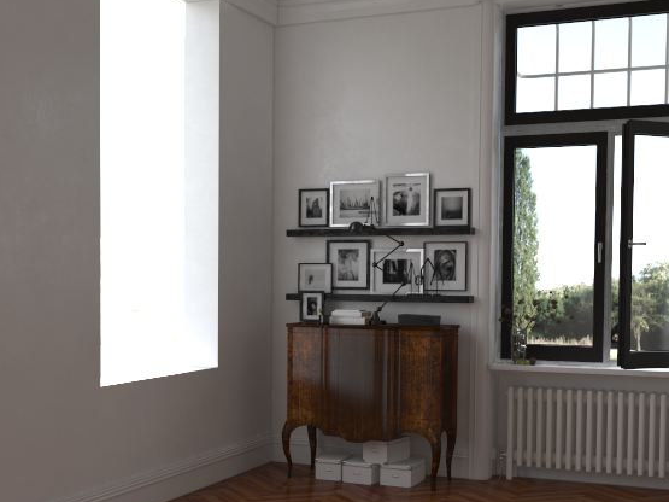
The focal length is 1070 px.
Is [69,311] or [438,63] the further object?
[438,63]

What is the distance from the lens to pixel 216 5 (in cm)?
814

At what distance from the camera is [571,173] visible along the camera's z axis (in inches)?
334

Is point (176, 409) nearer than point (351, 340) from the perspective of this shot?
Yes

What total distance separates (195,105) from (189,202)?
0.73m

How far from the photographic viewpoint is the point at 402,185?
8.62 metres

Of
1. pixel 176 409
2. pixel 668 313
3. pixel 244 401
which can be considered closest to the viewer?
pixel 176 409

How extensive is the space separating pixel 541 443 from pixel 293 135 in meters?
3.18

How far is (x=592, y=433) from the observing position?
8.27m

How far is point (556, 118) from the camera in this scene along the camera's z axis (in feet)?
27.9

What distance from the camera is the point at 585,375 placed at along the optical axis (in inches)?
327

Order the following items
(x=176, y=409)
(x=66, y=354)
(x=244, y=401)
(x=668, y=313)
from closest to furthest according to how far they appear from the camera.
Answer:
(x=66, y=354) → (x=176, y=409) → (x=668, y=313) → (x=244, y=401)

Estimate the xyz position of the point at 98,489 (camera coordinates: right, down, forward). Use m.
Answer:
(-1.47, 1.48, 6.48)

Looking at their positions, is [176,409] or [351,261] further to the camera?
[351,261]

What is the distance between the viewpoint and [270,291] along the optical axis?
9000 millimetres

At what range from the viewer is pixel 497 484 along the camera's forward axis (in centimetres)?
819

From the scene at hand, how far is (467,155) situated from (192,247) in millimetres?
2243

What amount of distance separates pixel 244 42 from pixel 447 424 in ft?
11.0

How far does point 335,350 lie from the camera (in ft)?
26.5

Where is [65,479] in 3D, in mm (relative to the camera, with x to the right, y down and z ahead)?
(-1591, 1354, 6159)

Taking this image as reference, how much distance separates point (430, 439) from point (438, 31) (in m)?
3.16

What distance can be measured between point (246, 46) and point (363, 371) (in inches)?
108

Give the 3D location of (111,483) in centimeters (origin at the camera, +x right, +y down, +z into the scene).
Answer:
(-142, 148, 663)
